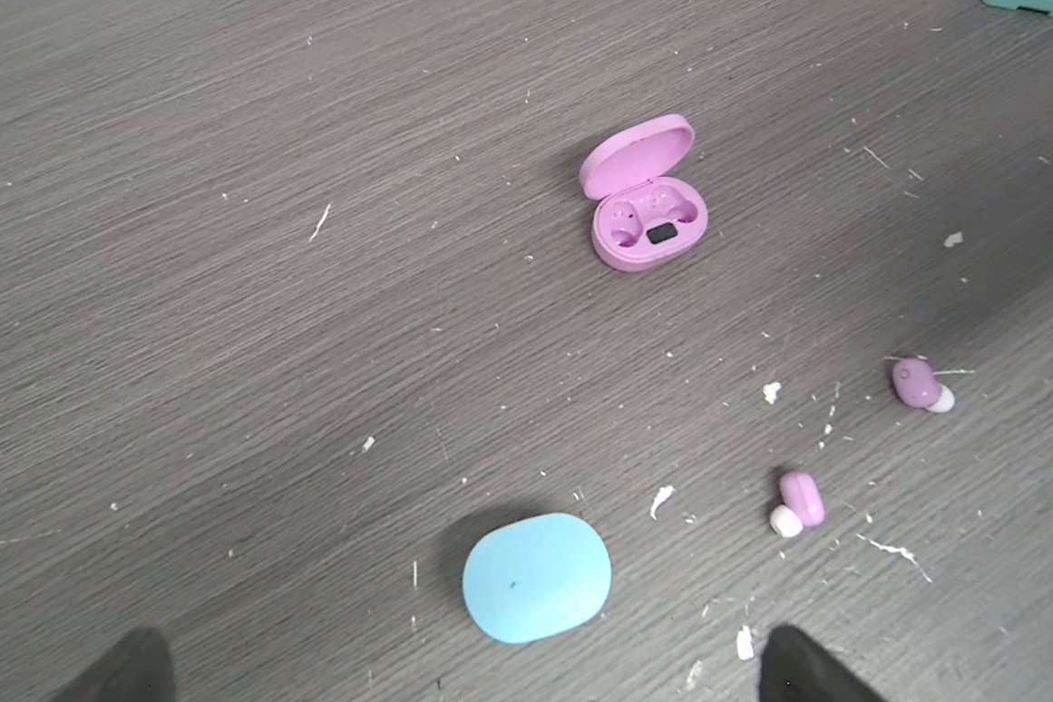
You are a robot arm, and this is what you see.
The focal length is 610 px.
What is the true length of the blue case at [533, 575], not its size in pixels in cm? Answer in a sentence. Answer: From one end to the other, the blue case at [533, 575] is roughly 5.9 centimeters.
How far back from the lens is the blue case at [533, 575] in cm? Answer in a sentence. Answer: The distance between the camera and the blue case at [533, 575] comes out to 23.4 centimeters.
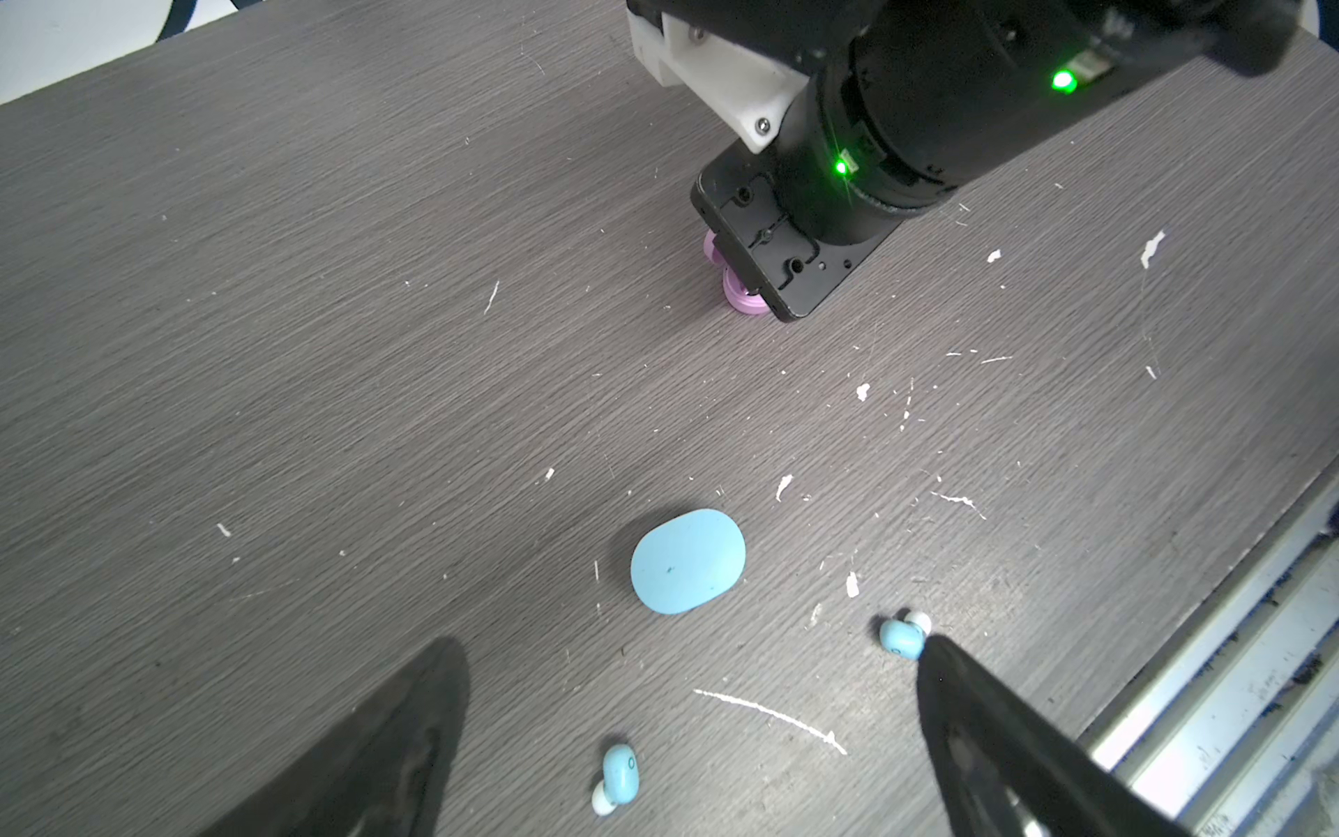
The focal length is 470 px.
What is the true length of the closed blue case at [686, 561], not its size in pixels in cm? Answer in a sentence. Answer: From one end to the other, the closed blue case at [686, 561] is roughly 5.9 centimeters.
How far back from the lens is the metal rail at [1231, 688] in cm? Answer in a sentence. Answer: The distance between the camera and the metal rail at [1231, 688] comes out to 24.1 centimeters.
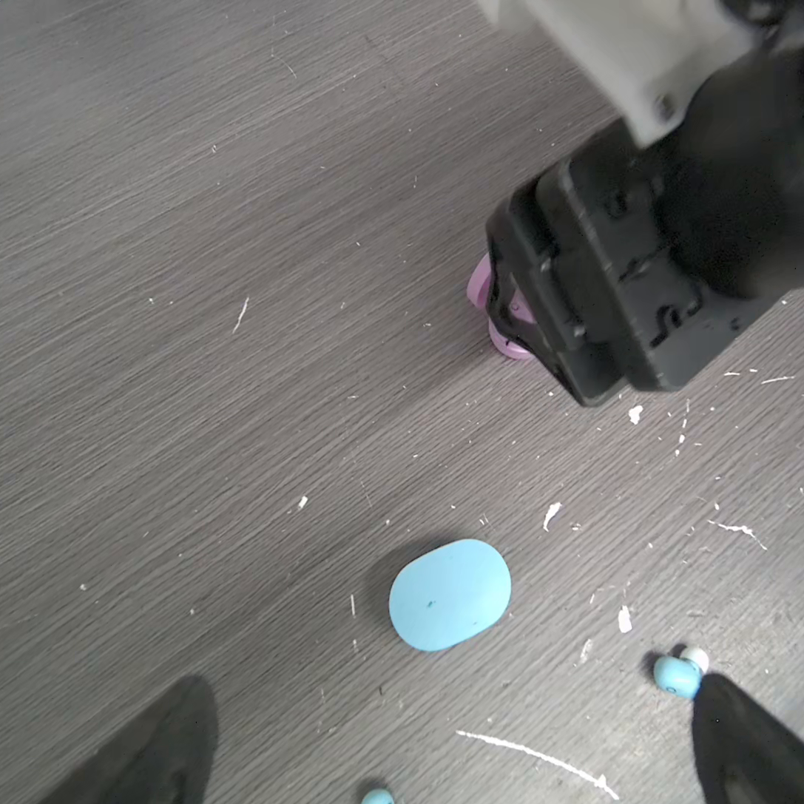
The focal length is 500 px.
What is the true length of the shut blue case at [449, 594], not its size in pixels in cm? Answer in a sentence. Answer: From one end to the other, the shut blue case at [449, 594] is roughly 5.8 centimeters.
How far back from the lens is the shut blue case at [449, 594] in cm? Answer in a sentence. Answer: The distance between the camera and the shut blue case at [449, 594] comes out to 22.8 centimeters.
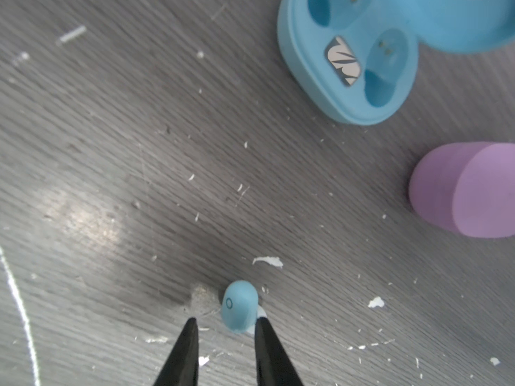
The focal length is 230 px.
How far back from the lens is the blue charging case at [347, 56] in cm? Answer in a sentence. Answer: The distance between the camera and the blue charging case at [347, 56] comes out to 8.3 centimeters.
